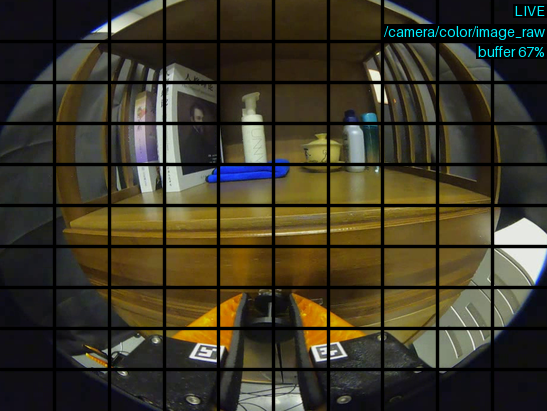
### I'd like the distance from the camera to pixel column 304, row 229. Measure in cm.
12.0

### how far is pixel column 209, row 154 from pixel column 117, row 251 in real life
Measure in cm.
28.1

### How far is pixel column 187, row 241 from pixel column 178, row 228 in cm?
1.4

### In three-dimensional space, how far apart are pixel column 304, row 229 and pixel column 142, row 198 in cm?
25.6

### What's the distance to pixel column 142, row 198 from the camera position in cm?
24.9

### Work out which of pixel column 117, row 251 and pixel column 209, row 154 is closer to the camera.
pixel column 117, row 251

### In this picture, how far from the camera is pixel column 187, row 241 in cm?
12.4

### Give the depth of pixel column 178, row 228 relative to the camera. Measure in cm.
12.8

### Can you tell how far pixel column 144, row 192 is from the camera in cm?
31.3

